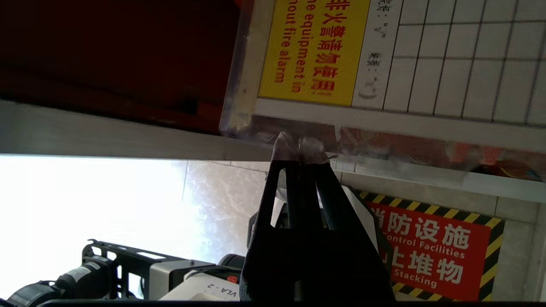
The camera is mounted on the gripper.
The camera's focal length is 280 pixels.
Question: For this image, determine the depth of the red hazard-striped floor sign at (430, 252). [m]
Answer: It's about 1.104 metres away.

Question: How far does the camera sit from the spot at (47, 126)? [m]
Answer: Estimated at 0.111 metres.

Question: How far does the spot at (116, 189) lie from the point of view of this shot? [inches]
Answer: Approximately 79.5 inches.

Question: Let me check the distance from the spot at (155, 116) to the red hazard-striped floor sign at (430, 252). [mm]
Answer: Around 1236 millimetres, point to point.

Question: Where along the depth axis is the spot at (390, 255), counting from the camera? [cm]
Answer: Roughly 117.1 centimetres.

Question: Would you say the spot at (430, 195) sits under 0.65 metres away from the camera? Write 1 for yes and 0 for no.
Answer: 0

